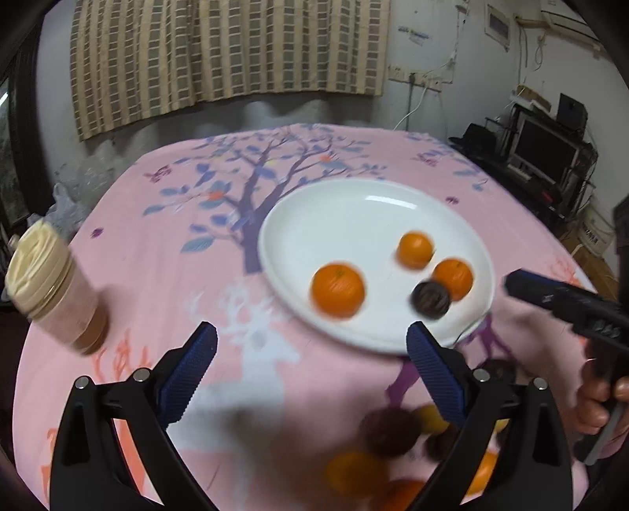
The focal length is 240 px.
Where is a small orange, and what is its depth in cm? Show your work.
Position in the image: (337, 288)
Opposite edges: (313, 277), (362, 302)
Size in pixels = √((362 - 313)² + (302 - 277)²) = 55 px
Real size ≈ 4.4 cm
Depth = focal length × real size / size in pixels = 240 × 4.4 / 55 = 19.2 cm
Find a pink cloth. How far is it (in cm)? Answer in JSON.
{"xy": [167, 249], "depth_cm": 26.1}
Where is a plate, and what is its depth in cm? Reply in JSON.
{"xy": [352, 220], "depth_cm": 30.3}
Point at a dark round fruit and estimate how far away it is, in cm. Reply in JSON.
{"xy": [431, 300], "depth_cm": 19.0}
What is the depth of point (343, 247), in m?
0.269
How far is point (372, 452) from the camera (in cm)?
11.1
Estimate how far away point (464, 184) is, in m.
0.416
